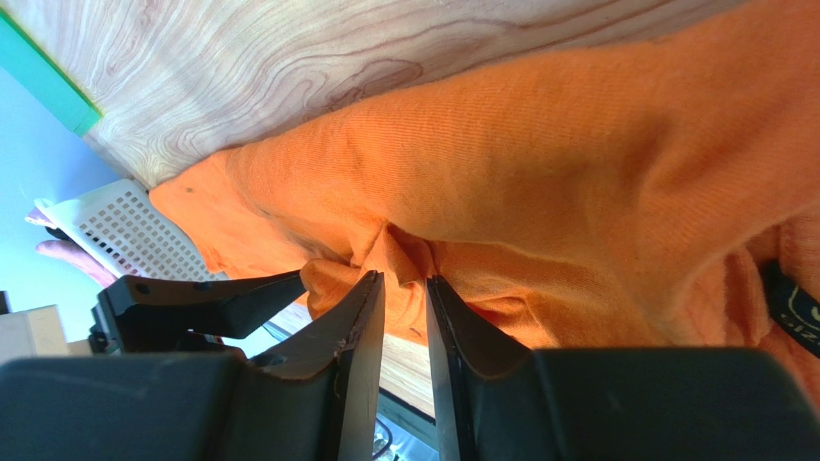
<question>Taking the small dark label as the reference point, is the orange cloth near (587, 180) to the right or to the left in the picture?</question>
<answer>left</answer>
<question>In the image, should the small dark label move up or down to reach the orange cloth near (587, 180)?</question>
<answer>up</answer>
